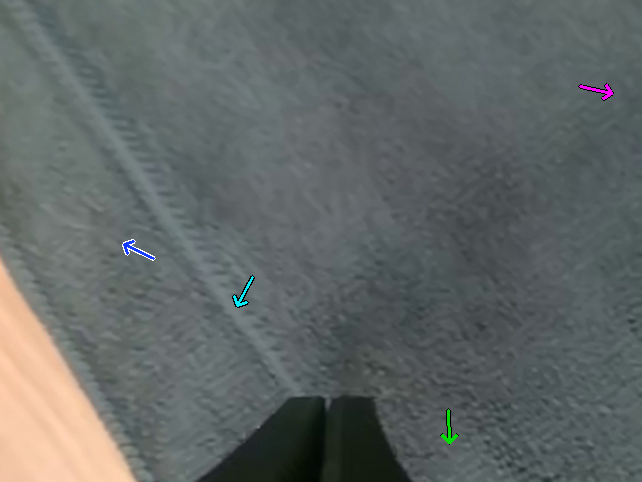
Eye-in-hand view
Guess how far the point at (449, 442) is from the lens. roughly 147 mm
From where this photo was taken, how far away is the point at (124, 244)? roughly 158 mm
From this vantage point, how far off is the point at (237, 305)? roughly 154 mm
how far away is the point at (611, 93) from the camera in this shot roughly 147 mm
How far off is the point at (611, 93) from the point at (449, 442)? roughly 81 mm
